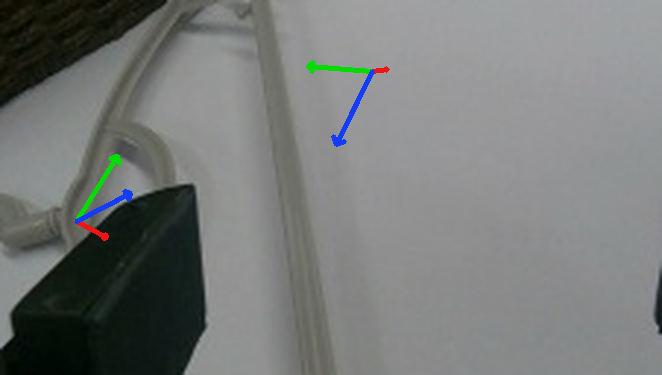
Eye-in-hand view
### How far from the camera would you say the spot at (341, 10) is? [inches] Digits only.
15.2

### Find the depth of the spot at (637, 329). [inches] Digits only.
8.7

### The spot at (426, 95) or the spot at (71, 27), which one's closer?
spot at (426, 95)

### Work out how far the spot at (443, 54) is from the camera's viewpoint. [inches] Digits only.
13.5

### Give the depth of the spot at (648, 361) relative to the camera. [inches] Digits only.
8.4

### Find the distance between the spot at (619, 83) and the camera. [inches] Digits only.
12.0

